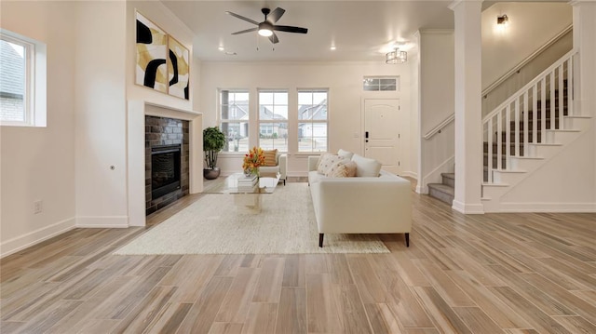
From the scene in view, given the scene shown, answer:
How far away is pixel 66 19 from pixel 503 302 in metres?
4.64

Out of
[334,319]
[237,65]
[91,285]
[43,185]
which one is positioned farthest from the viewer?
[237,65]

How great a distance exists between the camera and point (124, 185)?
3.38 meters

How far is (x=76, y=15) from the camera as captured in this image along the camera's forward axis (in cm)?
330

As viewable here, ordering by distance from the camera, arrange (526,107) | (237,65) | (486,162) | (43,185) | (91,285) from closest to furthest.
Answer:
1. (91,285)
2. (43,185)
3. (526,107)
4. (486,162)
5. (237,65)

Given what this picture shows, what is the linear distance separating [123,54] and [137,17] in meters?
0.64

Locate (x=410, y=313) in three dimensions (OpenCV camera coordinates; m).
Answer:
(0.64, 0.83, 1.67)

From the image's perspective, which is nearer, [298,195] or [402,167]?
[298,195]

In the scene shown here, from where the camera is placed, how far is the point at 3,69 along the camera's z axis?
2.66 m

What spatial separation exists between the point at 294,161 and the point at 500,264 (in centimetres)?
590

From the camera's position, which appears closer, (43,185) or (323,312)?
(323,312)

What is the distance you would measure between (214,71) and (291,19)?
3.50 meters

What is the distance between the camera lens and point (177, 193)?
4.87 meters

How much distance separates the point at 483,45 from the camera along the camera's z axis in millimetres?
5375

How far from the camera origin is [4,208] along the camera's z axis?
2.52 m

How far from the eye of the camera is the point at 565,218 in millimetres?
3744

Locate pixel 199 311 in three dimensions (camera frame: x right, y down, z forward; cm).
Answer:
(-56, 83, 169)

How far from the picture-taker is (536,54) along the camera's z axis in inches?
208

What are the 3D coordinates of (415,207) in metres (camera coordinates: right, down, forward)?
(1.78, 0.60, 4.46)

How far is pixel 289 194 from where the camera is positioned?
5.27 meters

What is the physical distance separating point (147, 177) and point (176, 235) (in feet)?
3.66

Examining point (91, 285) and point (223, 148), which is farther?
point (223, 148)

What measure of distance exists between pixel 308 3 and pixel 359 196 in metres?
3.25
